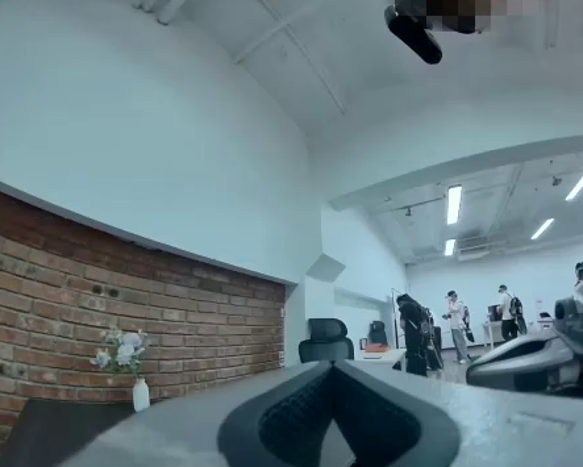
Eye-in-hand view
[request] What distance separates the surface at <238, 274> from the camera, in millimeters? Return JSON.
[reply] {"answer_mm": 1180}
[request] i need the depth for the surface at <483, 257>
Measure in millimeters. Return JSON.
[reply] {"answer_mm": 3862}
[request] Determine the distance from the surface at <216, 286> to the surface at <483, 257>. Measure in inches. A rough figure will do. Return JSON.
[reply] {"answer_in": 247}
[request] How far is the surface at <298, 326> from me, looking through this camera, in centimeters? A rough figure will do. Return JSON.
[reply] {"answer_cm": 126}
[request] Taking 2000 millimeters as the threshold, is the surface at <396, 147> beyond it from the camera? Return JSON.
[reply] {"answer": false}
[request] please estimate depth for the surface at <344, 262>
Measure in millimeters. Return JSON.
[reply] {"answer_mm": 1569}
